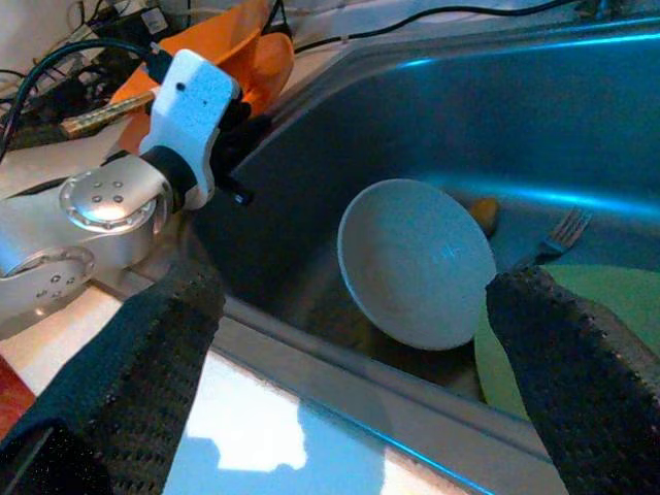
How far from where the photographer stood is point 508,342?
0.092 meters

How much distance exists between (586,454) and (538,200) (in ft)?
1.407

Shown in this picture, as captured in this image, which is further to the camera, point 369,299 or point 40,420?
point 369,299

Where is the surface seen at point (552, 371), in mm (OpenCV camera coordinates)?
(42, 24, 76)

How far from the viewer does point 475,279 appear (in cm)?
37.2

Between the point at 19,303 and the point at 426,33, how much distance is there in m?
0.458

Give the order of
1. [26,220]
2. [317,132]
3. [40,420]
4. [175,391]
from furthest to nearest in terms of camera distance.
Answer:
[317,132], [26,220], [175,391], [40,420]

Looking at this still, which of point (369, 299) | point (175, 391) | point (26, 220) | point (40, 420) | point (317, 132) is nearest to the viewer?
point (40, 420)

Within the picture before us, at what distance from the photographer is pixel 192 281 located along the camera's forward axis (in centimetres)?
8.4

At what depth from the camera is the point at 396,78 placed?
451 mm

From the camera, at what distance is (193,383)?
0.084 m

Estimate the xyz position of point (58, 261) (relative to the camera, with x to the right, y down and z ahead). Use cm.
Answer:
(-15.6, 1.1, 23.7)

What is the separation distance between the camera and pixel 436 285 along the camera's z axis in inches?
14.56

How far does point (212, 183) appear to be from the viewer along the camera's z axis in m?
0.315

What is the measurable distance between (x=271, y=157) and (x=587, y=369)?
1.217 feet

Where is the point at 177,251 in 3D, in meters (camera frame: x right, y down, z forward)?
(-0.104, 0.006, 0.285)

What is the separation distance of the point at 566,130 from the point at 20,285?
1.508 ft

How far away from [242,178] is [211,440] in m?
0.265

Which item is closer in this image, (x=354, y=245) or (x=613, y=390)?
(x=613, y=390)

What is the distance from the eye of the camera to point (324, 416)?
0.509 feet

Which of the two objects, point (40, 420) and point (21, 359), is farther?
point (21, 359)

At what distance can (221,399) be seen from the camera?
0.174 m

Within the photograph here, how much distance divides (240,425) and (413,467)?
6.8 cm
